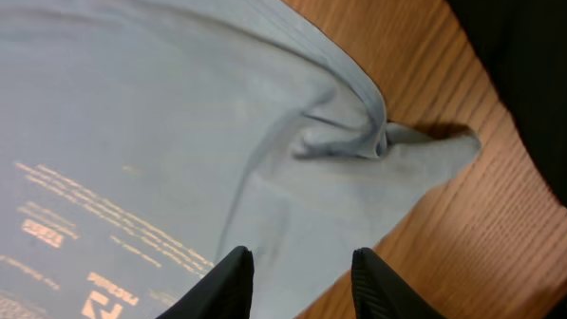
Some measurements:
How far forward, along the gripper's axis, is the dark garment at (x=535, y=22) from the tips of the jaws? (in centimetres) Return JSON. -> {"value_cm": 14}
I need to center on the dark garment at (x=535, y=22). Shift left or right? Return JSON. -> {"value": "right"}
